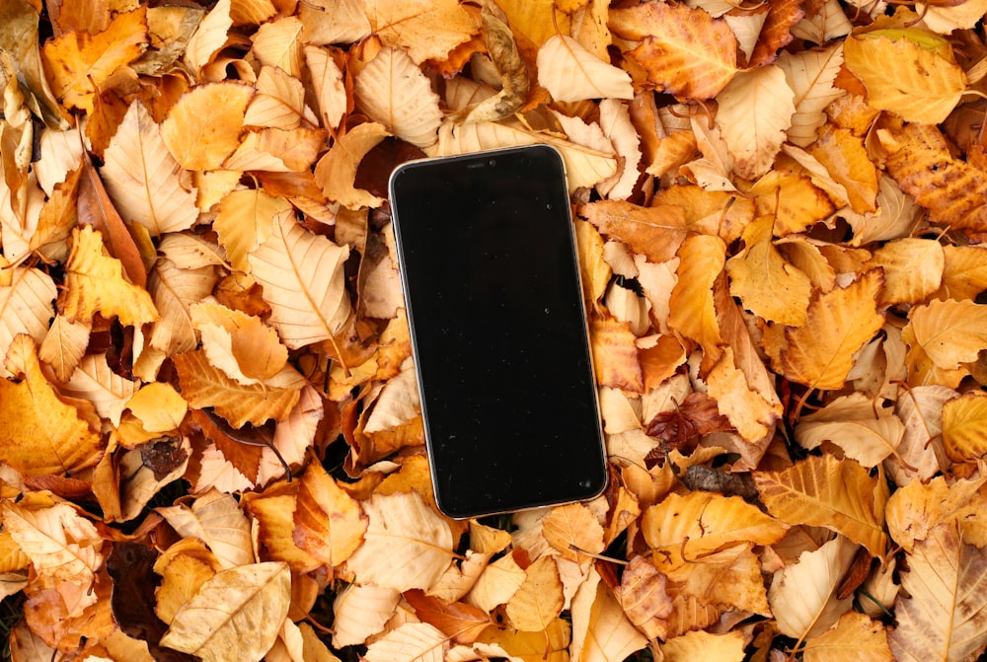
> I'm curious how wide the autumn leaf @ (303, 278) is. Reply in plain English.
Approximately 0.036 metres.
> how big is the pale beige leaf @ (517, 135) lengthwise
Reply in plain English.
0.079 metres or so.
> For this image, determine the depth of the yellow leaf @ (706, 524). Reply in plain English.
The yellow leaf @ (706, 524) sits about 0.526 metres away.
